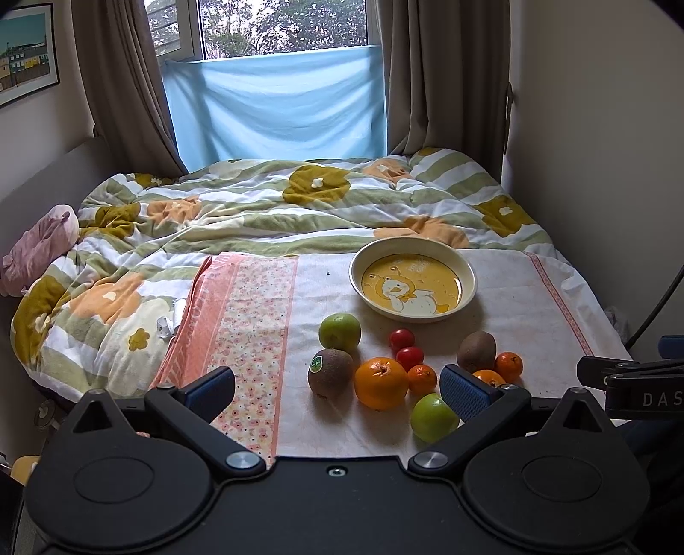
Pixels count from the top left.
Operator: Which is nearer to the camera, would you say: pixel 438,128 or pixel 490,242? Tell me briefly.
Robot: Pixel 490,242 is nearer.
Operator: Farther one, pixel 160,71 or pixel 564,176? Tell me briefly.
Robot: Pixel 160,71 sits farther back.
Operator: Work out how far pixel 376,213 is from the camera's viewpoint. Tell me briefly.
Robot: Looks like 39.3 inches.
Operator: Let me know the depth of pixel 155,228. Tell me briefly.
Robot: Looks like 40.9 inches.
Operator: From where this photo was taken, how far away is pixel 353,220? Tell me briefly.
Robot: The depth is 39.7 inches.
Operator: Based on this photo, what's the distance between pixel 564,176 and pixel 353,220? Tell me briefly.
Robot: Roughly 34.3 inches.
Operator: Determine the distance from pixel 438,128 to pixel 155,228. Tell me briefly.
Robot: Roughly 49.2 inches.
